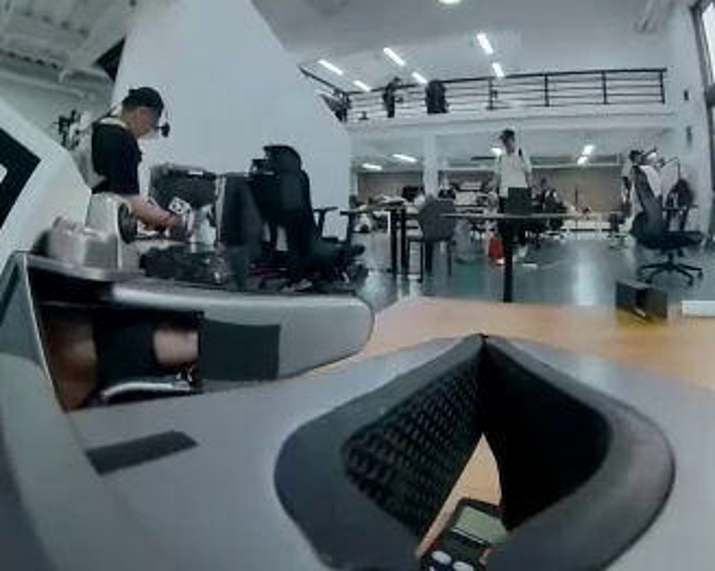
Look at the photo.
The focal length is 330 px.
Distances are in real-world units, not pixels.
distance point (227, 149) to point (713, 247) - 6.40 m.
point (219, 181)/point (291, 5) closer to camera - Point (219, 181).
3D dist point (291, 5) to point (219, 181) - 5.64 m.
point (713, 247) depth value - 2.83 m.
point-to-point distance point (657, 35)–point (225, 208) - 8.02 m.
point (657, 35) distance from viewpoint - 3.24 m.
point (225, 208) z distance from camera - 3.63 m.
point (277, 101) z-depth - 4.09 m.
